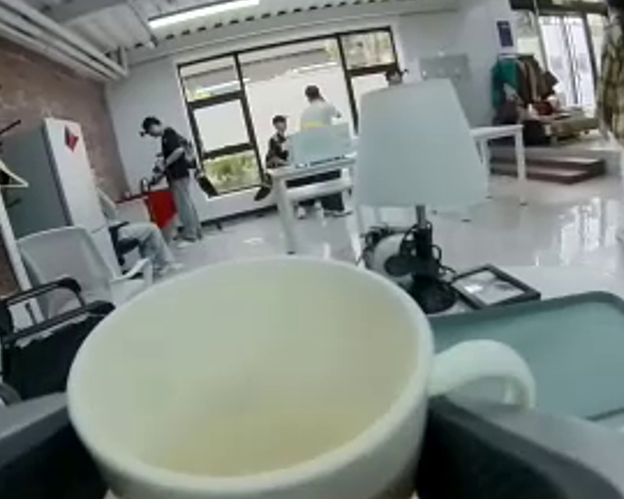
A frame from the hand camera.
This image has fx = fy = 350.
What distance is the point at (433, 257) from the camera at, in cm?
57.7
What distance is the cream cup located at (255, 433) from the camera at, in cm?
12.9
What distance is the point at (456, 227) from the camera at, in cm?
300.5
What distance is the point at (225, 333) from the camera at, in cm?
12.2
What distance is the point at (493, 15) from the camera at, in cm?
457.8
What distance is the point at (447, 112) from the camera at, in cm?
46.4
